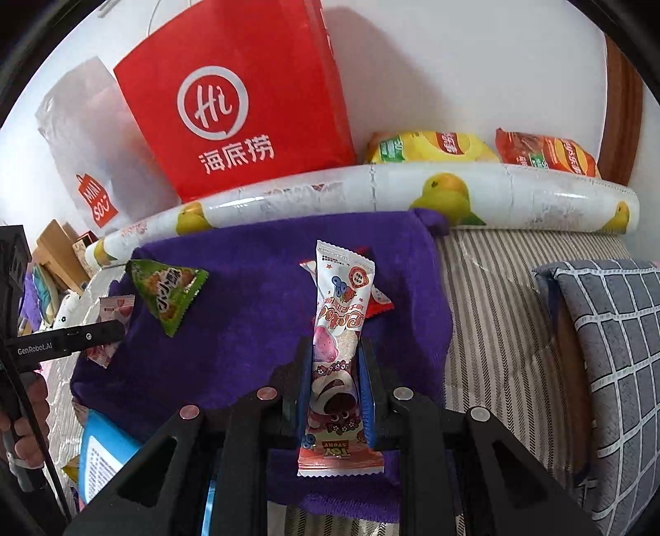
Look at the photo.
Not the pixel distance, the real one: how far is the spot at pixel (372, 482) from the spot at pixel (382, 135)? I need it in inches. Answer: 13.7
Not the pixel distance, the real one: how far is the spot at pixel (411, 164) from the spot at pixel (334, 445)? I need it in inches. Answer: 8.2
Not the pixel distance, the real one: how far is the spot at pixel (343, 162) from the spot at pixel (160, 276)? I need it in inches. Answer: 8.4
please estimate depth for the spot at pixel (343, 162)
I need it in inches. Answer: 9.5
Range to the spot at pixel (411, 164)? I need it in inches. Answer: 7.6
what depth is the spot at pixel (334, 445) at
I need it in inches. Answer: 3.7
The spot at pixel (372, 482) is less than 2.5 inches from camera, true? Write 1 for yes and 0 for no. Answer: 0
